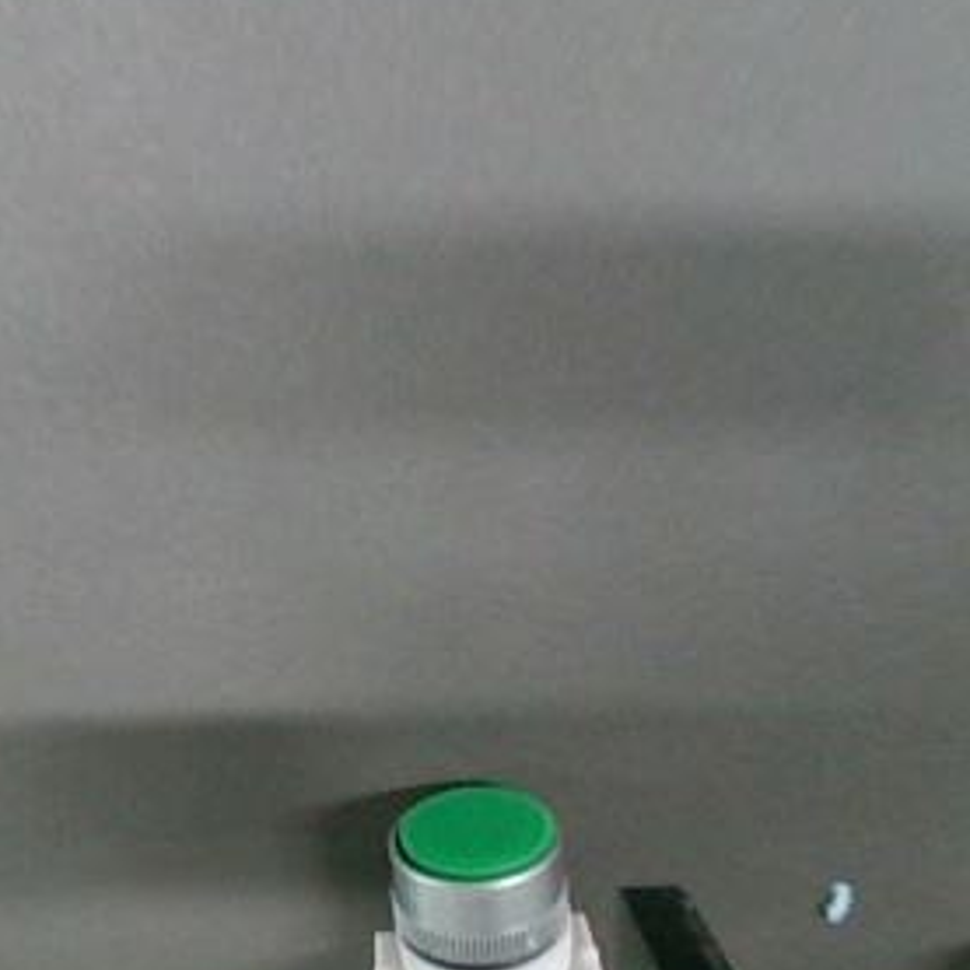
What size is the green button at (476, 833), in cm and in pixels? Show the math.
Physical size ~ 2.4 cm
Opposite edges: (397, 833), (555, 833)
Size in the image = 555 - 397 = 158 px
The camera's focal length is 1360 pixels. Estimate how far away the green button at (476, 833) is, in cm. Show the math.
Distance = focal length * physical size / size in the image = 1360 * 2.4 / 158 = 20.7 cm
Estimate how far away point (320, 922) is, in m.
0.234
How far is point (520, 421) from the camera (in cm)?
20.7
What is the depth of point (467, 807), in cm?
21.6
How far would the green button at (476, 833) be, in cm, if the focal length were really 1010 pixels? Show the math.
Distance = focal length * physical size / size in the image = 1010 * 2.4 / 158 = 15.3 cm
